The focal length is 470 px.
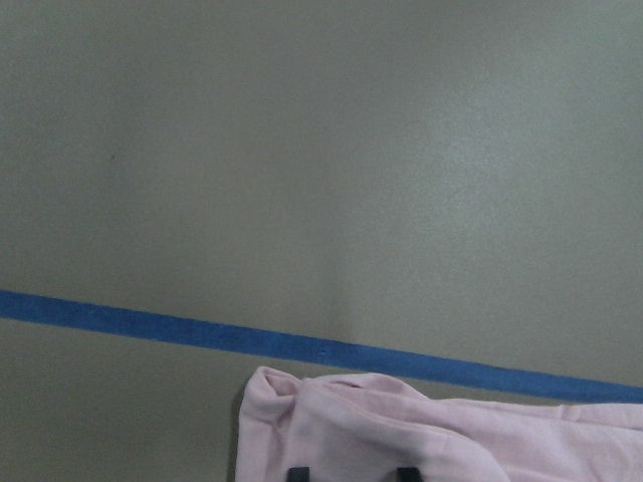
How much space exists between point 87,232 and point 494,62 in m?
0.207

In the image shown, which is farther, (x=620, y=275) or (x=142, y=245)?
(x=620, y=275)

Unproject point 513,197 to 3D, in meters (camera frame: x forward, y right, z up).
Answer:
(0.217, 0.089, 0.022)

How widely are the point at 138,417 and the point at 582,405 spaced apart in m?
0.176

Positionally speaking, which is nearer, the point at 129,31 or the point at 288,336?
the point at 288,336

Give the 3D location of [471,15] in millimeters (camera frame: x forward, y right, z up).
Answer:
(242, 78, 119)

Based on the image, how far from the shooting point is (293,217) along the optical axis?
19.9 centimetres

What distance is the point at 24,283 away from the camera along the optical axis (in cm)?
17.8

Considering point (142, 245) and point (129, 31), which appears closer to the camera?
point (142, 245)

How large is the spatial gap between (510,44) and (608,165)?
78 millimetres

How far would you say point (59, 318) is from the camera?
17.7 cm

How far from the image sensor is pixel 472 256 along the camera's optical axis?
0.205 m

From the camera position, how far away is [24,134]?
0.194 metres

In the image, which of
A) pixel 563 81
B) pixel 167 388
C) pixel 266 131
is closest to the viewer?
pixel 167 388

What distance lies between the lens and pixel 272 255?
19.4cm

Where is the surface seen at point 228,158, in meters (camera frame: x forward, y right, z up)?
(0.203, -0.041, 0.037)

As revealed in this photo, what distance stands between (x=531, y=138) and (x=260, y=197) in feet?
0.441

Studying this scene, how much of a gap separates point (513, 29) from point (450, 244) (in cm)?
12.6

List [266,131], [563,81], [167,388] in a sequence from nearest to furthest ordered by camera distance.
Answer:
[167,388]
[266,131]
[563,81]

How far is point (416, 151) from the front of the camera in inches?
8.50

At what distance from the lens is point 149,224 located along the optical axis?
191mm

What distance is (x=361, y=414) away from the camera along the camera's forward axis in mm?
169

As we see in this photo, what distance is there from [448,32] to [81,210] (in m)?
0.193
